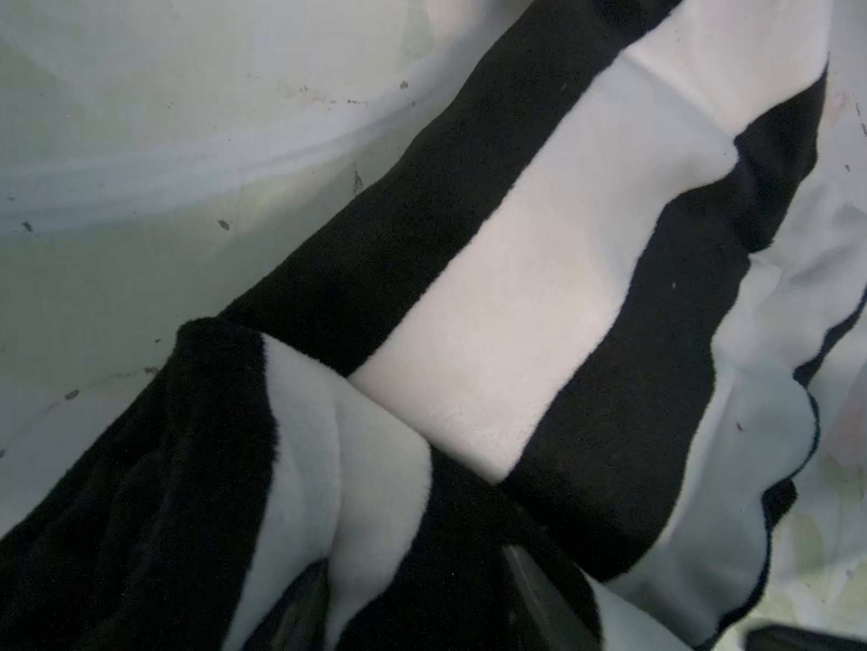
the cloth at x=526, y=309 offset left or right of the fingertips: Right: 39 millimeters.
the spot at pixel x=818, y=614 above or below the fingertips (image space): Below.
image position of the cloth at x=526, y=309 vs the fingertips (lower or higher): Higher.
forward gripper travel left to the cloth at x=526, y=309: 61 millimeters.
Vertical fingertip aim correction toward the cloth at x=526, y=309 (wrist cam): Up.
